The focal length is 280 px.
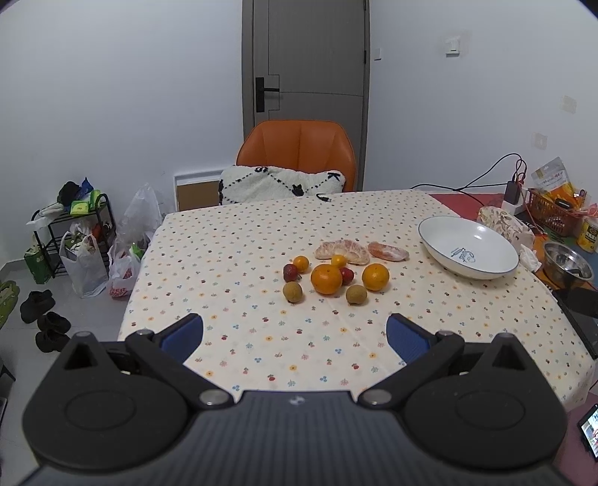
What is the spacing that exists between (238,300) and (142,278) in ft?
0.57

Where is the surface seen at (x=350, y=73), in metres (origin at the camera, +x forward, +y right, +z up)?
(1.628, 0.376, 1.224)

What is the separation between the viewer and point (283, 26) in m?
1.36

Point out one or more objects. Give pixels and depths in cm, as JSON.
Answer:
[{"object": "white plate", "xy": [468, 252], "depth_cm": 46.1}, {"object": "rack", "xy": [77, 216], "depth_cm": 139.0}, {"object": "orange chair", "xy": [296, 151], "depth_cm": 110.3}, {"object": "dotted tablecloth", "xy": [239, 239], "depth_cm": 51.2}]

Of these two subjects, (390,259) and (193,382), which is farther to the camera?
(390,259)

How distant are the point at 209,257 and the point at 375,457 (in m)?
0.45

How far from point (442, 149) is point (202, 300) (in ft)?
4.35

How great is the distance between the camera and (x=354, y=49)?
5.039ft

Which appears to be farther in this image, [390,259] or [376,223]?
[376,223]

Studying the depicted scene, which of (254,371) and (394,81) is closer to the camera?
(254,371)

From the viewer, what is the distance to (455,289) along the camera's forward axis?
1.246 ft

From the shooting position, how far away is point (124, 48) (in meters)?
1.15

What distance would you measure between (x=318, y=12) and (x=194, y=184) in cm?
144.0

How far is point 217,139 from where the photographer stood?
5.431 ft

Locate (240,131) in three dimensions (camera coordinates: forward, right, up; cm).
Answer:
(167.3, -35.9, 76.8)

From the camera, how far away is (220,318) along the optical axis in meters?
0.34

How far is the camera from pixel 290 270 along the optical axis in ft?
1.29

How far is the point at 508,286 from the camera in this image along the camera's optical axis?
0.38 metres
